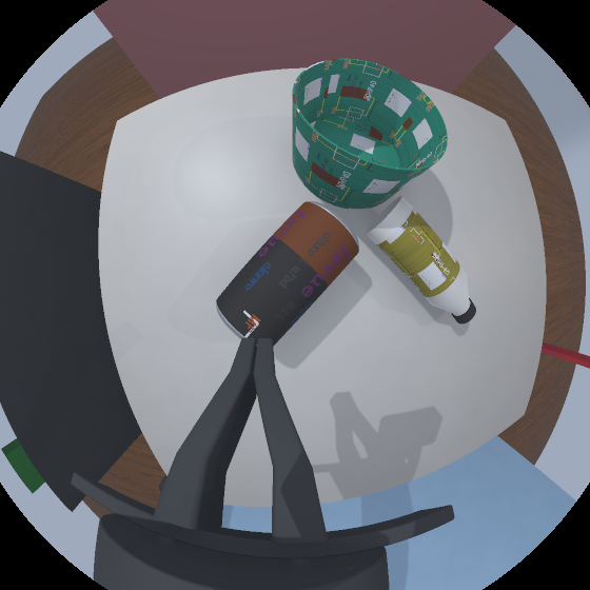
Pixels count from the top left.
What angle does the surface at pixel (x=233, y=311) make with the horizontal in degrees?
21°.
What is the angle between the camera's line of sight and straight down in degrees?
4°.
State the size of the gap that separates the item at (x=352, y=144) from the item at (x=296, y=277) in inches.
1 inch.
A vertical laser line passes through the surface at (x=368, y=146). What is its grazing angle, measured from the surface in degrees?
90°.
